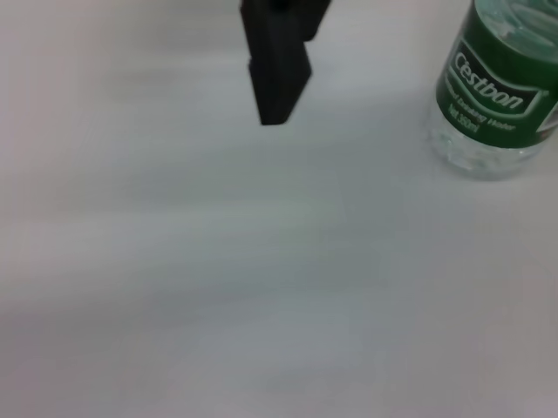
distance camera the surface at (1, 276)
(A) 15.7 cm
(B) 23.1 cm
(B)
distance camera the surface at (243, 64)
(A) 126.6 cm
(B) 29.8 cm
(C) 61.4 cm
(B)
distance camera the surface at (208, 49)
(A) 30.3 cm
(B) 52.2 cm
(A)
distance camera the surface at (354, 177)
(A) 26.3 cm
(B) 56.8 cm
(A)
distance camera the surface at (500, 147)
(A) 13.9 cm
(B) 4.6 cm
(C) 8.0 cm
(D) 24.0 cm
(D)
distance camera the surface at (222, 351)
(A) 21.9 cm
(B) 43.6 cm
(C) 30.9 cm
(A)
